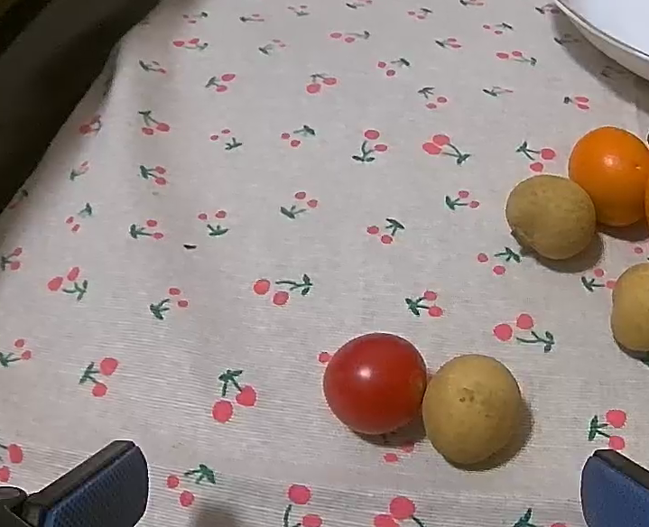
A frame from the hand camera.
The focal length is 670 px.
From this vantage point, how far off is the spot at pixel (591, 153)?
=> Approximately 22.4 centimeters.
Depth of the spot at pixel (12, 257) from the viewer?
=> Approximately 25.1 centimeters.
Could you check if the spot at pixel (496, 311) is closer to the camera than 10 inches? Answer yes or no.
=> Yes.
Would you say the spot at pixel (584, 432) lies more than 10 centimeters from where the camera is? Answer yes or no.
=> Yes.
